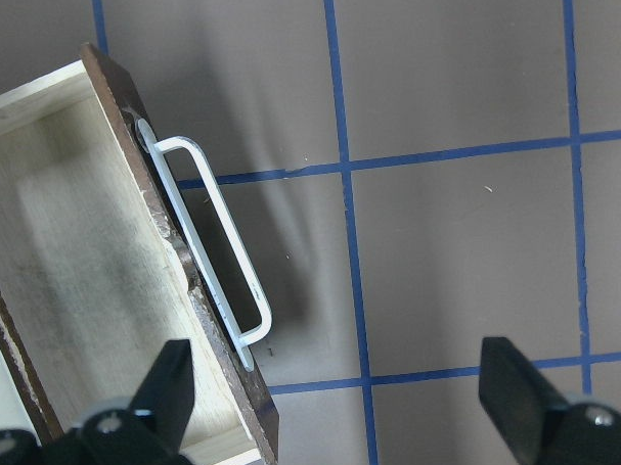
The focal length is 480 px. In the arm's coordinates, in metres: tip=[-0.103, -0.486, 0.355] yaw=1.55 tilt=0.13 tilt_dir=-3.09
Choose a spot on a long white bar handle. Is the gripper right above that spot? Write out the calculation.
Long white bar handle: pixel (165, 146)
Where the gripper would land: (324, 243)
Offset right in the picture ≈ -0.116 m
Offset up in the picture ≈ 0.089 m
Picture right, in the arm's axes = (cos(yaw), sin(yaw)) = (cos(1.55), sin(1.55)) = (0.021, 1.000)
Picture up, in the arm's axes = (-sin(yaw), cos(yaw)) = (-1.000, 0.021)
Move = offset right * picture right + offset up * picture up = -0.116 * (0.021, 1.000) + 0.089 * (-1.000, 0.021) = (-0.091, -0.114) m
Target = tip + move = (-0.103, -0.486) + (-0.091, -0.114) = (-0.194, -0.600) m
Distance to move = sqrt((-0.091)^2 + (-0.114)^2) = 0.146 m
Lined up (within 0.02 m)? 0.146 >= 0.02, so no
